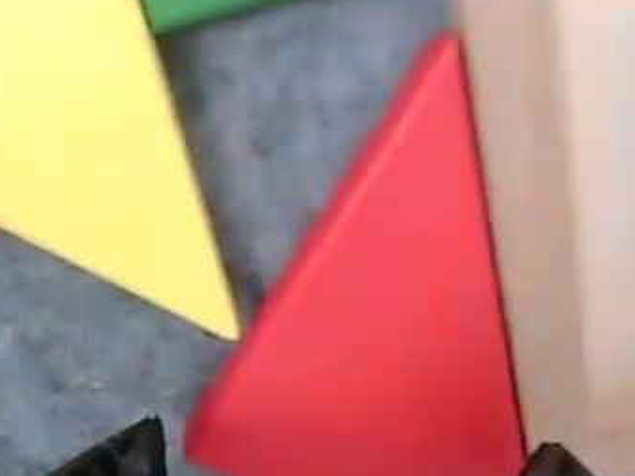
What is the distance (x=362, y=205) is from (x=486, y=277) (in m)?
0.02

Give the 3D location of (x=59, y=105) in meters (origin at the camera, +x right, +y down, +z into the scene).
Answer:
(-0.031, -0.016, 0.103)

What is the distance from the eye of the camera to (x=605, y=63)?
0.12 m

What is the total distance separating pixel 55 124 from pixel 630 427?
0.10 metres

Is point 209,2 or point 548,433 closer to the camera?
point 209,2

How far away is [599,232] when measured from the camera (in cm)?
12.6

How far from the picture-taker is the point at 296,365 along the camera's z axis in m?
0.12

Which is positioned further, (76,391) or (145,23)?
(76,391)

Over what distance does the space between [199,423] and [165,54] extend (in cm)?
5.3

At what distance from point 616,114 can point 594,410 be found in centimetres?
4.6

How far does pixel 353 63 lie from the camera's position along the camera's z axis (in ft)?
0.38

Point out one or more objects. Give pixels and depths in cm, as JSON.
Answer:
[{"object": "red triangle", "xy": [387, 351], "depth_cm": 12.2}]

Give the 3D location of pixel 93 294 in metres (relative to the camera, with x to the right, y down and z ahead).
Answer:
(-0.032, 0.008, 0.122)

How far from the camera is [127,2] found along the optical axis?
0.10m

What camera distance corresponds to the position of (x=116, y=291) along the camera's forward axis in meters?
0.12

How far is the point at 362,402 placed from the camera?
124 mm

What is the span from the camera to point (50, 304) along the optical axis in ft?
0.40
